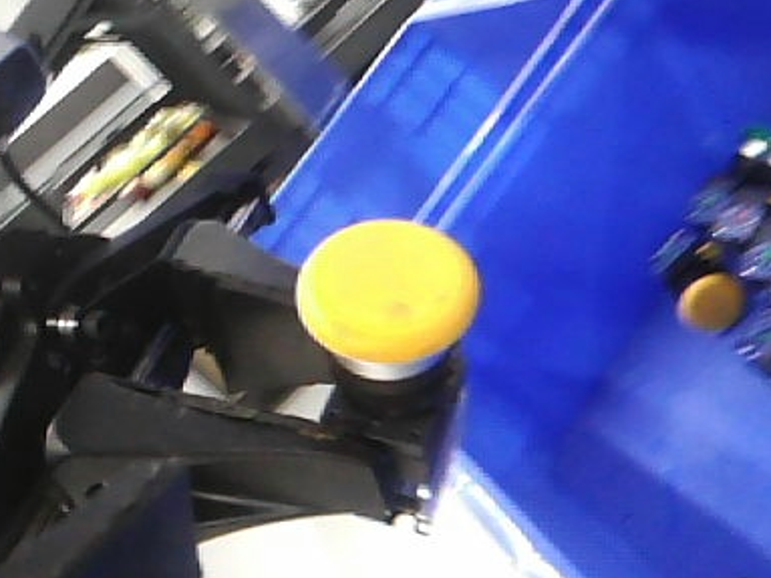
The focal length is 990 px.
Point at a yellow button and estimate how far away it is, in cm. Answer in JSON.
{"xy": [389, 289], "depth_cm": 20.8}
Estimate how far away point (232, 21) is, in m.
1.03
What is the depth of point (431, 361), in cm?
21.0
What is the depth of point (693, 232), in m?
0.65
